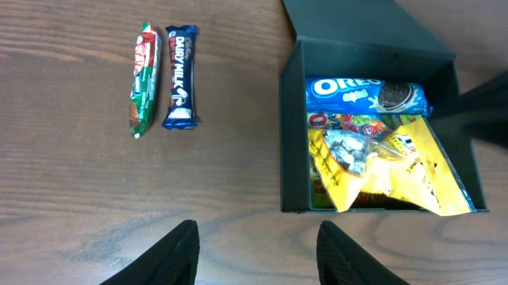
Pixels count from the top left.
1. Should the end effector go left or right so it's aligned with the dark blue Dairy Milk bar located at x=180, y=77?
left
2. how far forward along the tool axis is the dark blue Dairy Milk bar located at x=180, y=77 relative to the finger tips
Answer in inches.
8.9 in
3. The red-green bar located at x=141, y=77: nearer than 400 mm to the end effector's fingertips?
yes
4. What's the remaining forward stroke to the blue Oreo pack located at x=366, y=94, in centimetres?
23.4 cm
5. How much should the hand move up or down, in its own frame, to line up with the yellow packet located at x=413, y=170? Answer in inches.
2.9 in down
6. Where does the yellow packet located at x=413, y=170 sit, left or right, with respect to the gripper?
right
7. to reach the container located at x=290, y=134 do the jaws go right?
yes
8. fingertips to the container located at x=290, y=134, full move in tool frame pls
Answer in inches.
1.5 in right, 1.7 in down and 7.4 in forward
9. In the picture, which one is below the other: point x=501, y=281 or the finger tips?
point x=501, y=281
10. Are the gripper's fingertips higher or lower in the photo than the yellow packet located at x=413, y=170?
lower
